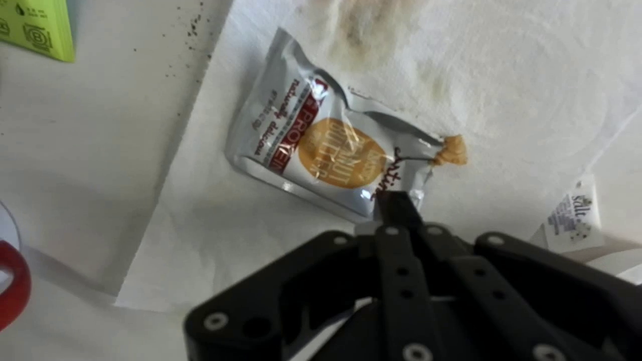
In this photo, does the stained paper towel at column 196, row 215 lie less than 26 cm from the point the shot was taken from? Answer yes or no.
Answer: Yes.
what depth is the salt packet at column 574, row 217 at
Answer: 18.4 cm.
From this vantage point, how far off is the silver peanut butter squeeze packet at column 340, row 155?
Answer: 17.9 cm.
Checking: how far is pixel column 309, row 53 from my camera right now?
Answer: 17.1 cm.
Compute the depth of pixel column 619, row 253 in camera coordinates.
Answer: 17.5 cm.
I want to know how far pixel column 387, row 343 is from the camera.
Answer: 7.1 cm.
